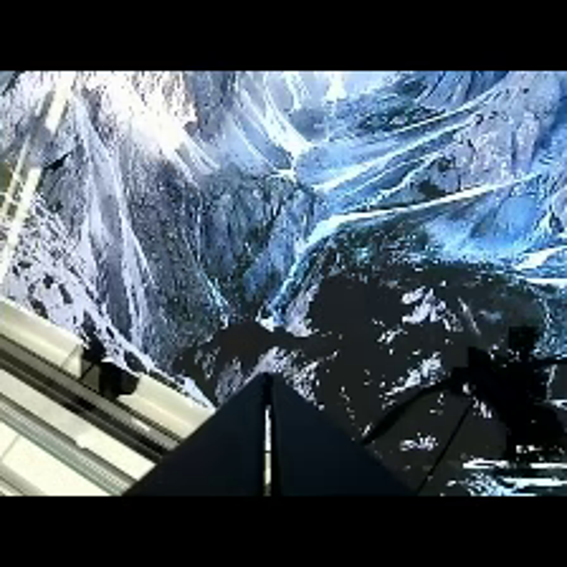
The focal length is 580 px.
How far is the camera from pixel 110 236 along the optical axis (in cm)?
60.2

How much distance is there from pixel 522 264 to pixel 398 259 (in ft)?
0.311

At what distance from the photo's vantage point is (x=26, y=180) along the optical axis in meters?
0.645

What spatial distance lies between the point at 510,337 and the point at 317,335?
0.156 m

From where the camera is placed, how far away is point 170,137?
57.2 centimetres

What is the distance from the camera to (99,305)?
1.989 feet

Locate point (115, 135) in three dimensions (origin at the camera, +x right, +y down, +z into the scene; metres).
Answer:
(-0.136, -0.185, 0.598)

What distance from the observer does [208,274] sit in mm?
558

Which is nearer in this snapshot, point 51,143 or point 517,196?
point 517,196

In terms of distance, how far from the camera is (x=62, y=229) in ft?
2.054

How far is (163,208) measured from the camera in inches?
22.74

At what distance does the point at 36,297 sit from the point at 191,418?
22.2 centimetres

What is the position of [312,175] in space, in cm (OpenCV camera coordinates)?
(5.9, -12.5, 52.0)

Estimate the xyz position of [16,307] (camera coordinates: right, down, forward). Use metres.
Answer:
(-0.259, -0.008, 0.653)

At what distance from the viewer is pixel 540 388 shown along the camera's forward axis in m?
0.447

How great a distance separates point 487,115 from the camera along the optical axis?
46.5cm

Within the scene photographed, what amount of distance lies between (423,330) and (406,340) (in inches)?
0.66

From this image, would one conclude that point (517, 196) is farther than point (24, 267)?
No

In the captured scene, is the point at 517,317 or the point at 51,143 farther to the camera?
the point at 51,143

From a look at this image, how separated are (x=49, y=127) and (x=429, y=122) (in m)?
0.397
